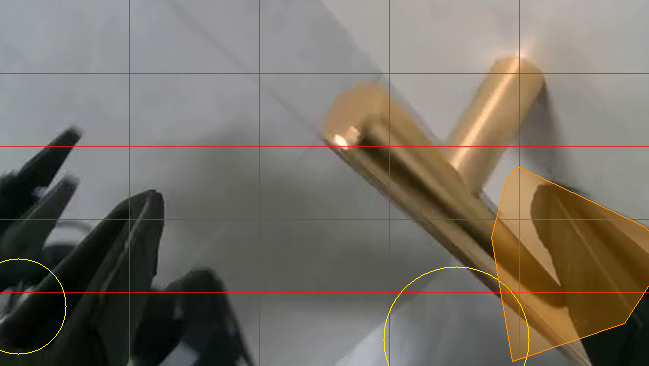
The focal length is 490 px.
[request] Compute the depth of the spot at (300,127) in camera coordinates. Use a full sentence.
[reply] Along the camera's viewing axis, the spot at (300,127) is 64.3 cm out.
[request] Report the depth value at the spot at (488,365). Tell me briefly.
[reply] The spot at (488,365) sits 78.2 cm from the camera.
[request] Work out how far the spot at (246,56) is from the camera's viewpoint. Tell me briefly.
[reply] The depth of the spot at (246,56) is 57.6 cm.
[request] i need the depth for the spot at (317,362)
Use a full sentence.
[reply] The image puts the spot at (317,362) at a depth of 98.1 cm.
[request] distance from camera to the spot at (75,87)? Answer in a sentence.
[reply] The camera's distance to the spot at (75,87) comes out to 55.9 cm.
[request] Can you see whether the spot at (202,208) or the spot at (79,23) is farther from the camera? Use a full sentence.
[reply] Between the spot at (202,208) and the spot at (79,23), the object deeper in the scene is the spot at (202,208).
